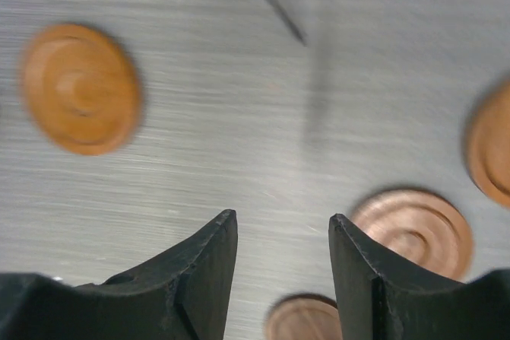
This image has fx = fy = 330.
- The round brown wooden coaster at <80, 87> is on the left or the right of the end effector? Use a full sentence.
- With respect to the fingers, the round brown wooden coaster at <80, 87> is located on the left.
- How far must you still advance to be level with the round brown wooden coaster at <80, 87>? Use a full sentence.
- For the fingertips to be even with the round brown wooden coaster at <80, 87>, the arm must advance 158 millimeters.
